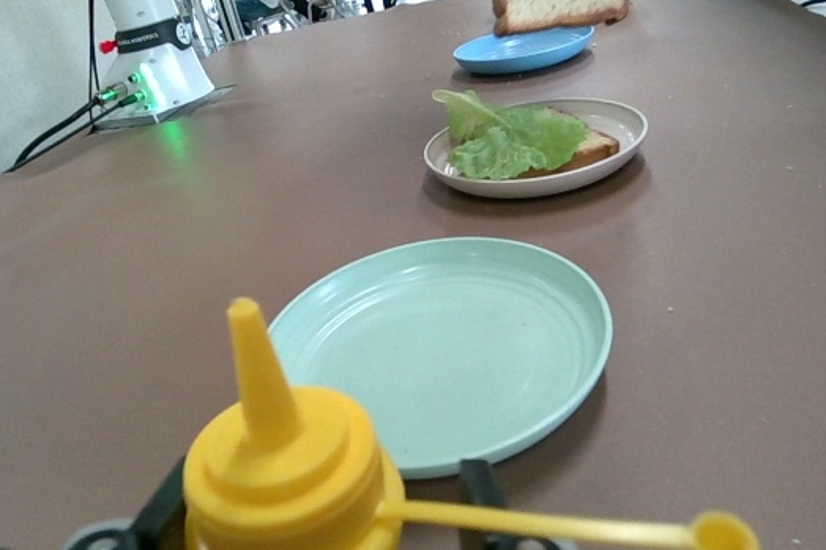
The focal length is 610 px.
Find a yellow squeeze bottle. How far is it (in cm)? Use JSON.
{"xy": [289, 473], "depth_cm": 11.3}
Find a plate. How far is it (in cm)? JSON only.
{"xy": [467, 342], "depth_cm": 35.5}
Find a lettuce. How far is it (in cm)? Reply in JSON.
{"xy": [509, 142], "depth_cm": 51.5}
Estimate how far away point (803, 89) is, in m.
0.58
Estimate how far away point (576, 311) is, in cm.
34.4
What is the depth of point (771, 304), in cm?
33.4
